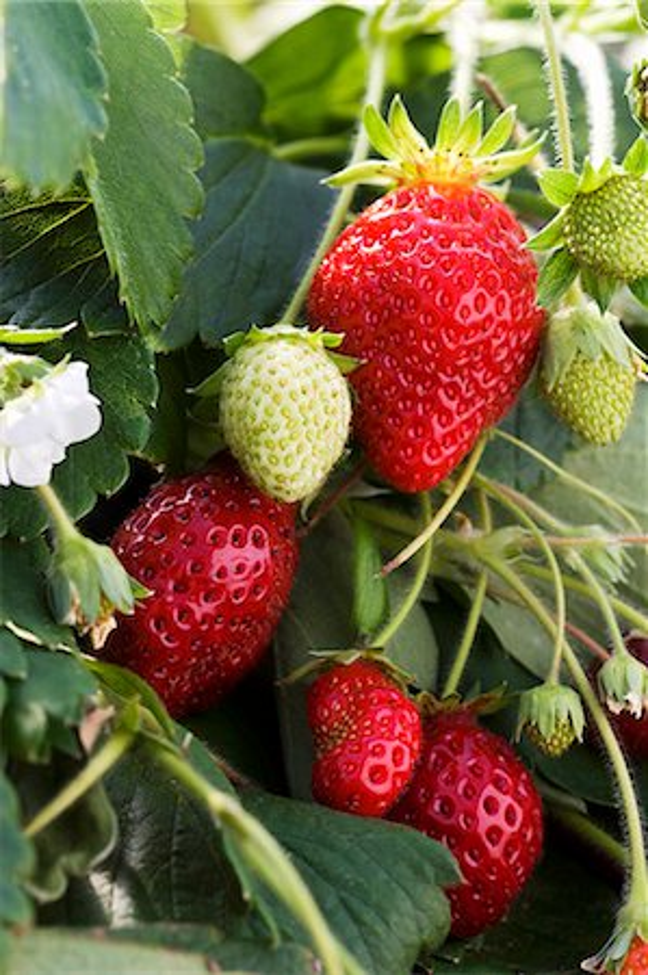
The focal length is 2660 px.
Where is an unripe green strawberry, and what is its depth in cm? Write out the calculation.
Location: (284, 408)
Opposite edges: (274, 326), (295, 499)
Size in pixels = √((295 − 274)² + (499 − 326)²) = 174 px
Real size ≈ 2.3 cm
Depth = focal length × real size ÷ size in pixels = 2660 × 2.3 ÷ 174 = 35.2 cm
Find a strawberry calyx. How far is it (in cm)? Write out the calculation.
Location: (445, 152)
Opposite edges: (328, 180), (540, 144)
Size in pixels = √((540 − 328)² + (180 − 144)²) = 215 px
Real size ≈ 3.0 cm
Depth = focal length × real size ÷ size in pixels = 2660 × 3.0 ÷ 215 = 37.1 cm
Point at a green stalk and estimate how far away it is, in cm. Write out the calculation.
Location: (345, 191)
Opposite edges: (293, 321), (389, 40)
Size in pixels = √((389 − 293)² + (321 − 40)²) = 297 px
Real size ≈ 4.6 cm
Depth = focal length × real size ÷ size in pixels = 2660 × 4.6 ÷ 297 = 41.2 cm
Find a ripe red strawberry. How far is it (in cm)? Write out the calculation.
Location: (430, 315)
Opposite edges: (421, 488), (460, 128)
Size in pixels = √((460 − 421)² + (488 − 128)²) = 362 px
Real size ≈ 4.9 cm
Depth = focal length × real size ÷ size in pixels = 2660 × 4.9 ÷ 362 = 36.0 cm
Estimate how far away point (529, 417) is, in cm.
40.4
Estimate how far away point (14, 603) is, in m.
0.324
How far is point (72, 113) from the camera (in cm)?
31.5
